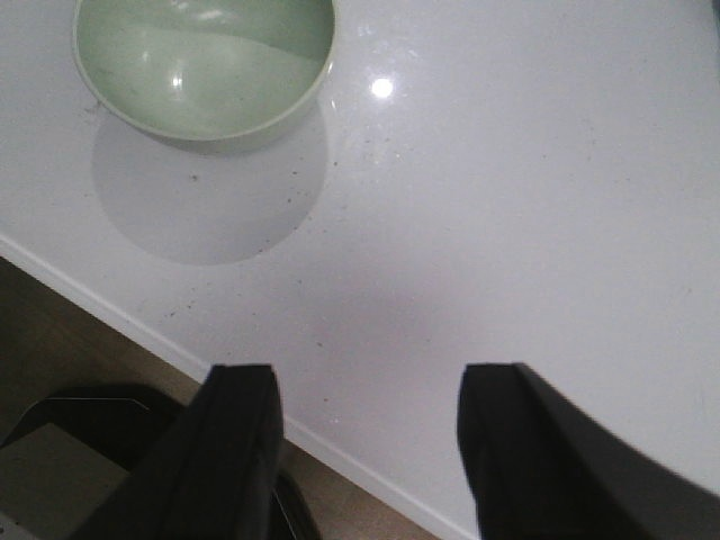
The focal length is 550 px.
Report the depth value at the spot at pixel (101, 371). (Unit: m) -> Roughly 0.918 m
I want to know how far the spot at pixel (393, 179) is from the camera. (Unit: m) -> Roughly 0.328 m
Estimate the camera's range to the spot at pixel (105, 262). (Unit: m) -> Roughly 0.306 m
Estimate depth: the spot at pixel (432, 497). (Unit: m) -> Roughly 0.283 m
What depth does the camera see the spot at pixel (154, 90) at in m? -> Roughly 0.319 m
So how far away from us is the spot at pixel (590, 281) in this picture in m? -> Roughly 0.318 m
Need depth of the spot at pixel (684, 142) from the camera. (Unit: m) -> Roughly 0.345 m
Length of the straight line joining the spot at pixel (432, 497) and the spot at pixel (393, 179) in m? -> Roughly 0.175 m
